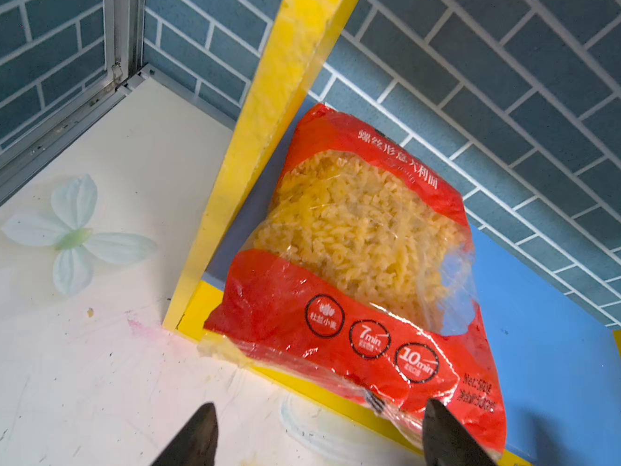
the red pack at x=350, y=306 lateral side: right
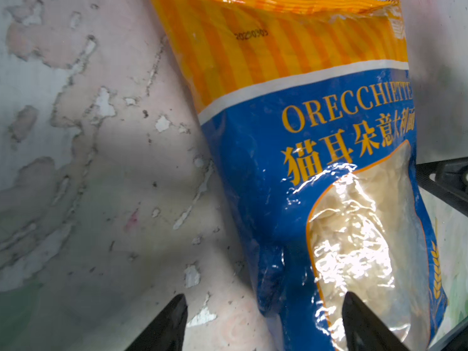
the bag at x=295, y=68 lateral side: right
